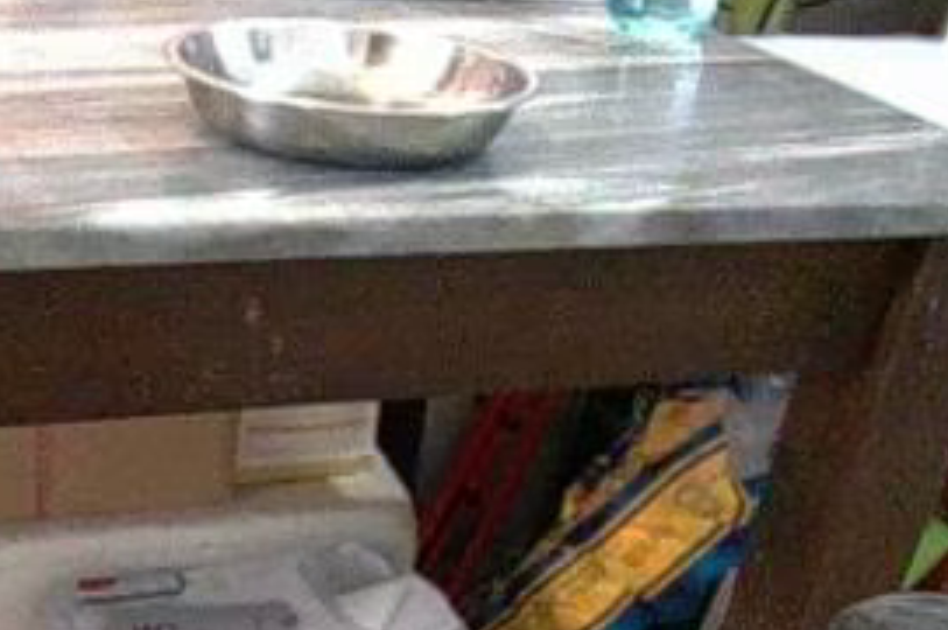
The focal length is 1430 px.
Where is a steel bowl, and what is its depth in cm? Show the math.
Position in the image: (295, 117)
Endpoints: (184, 76), (514, 111)
Apparent size = sqrt((514 - 184)^2 + (111 - 76)^2) = 332 px
Real size: about 13.1 cm
Distance from the camera = focal length * real size / apparent size = 1430 * 13.1 / 332 = 56.4 cm
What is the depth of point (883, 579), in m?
0.773
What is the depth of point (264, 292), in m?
0.546
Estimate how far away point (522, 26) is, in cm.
84.6
